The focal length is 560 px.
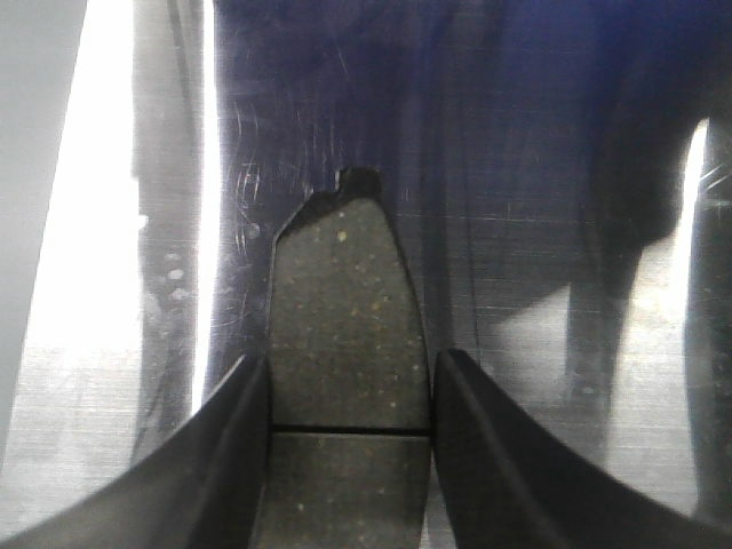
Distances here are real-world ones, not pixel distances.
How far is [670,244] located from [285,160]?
19.0 centimetres

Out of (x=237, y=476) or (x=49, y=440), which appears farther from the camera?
(x=49, y=440)

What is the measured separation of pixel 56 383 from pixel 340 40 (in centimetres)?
21.1

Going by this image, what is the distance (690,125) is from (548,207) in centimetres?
9.4

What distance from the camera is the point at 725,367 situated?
0.26 m

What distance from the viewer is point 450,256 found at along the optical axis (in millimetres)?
261

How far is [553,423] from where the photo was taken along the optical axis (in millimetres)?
241

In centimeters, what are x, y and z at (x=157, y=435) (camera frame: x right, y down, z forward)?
(-8.2, 7.7, 23.6)

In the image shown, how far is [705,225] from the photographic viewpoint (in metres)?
0.28

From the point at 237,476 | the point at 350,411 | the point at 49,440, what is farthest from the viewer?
the point at 49,440

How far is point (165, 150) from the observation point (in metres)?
0.27

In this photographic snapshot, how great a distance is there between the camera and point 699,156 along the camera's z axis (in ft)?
0.95

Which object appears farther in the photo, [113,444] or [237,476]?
[113,444]

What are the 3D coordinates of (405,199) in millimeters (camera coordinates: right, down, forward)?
(25, -24, 269)

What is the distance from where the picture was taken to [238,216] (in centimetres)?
26.2

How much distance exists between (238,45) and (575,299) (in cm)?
20.9

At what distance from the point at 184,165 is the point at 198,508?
0.739ft

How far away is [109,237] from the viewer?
0.850 ft

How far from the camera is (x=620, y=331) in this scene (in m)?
0.26

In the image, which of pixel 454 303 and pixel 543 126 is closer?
pixel 454 303

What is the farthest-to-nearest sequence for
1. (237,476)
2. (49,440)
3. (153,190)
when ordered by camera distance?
(153,190)
(49,440)
(237,476)

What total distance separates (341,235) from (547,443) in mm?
60

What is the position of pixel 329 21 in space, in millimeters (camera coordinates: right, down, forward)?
(-12, -121, 298)
